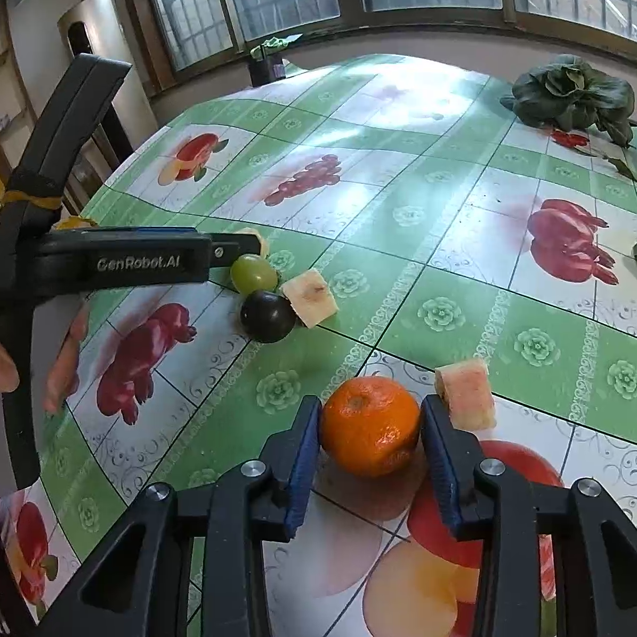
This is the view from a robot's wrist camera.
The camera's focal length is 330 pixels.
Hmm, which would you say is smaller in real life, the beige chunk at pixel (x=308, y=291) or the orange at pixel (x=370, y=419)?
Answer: The beige chunk.
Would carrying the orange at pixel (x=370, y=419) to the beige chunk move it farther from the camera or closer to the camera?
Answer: Farther.
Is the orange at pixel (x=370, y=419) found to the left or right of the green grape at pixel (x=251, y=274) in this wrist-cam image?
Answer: Right.
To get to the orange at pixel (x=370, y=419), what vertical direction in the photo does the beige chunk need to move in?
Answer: Down.
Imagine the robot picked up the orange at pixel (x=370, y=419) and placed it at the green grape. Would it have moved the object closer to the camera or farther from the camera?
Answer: Farther.
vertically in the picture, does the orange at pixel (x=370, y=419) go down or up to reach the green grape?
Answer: Up.
